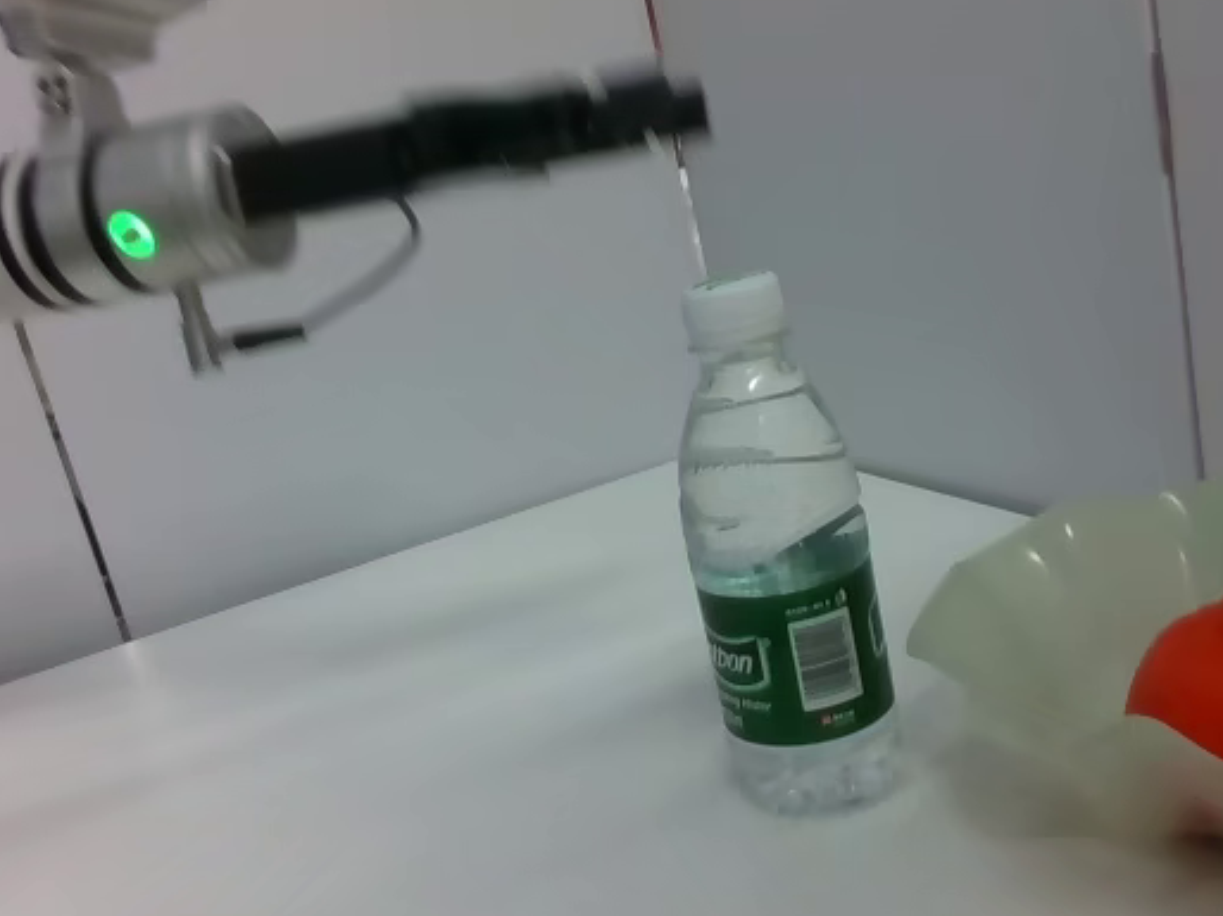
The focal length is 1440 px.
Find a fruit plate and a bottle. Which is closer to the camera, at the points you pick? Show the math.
Fruit plate: pixel (1040, 624), depth ≈ 51.2 cm
Bottle: pixel (776, 541), depth ≈ 45.0 cm
Compare the depths: 45.0 < 51.2
Answer: bottle
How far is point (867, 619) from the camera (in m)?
0.47
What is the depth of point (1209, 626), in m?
0.42
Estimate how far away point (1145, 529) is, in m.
0.54
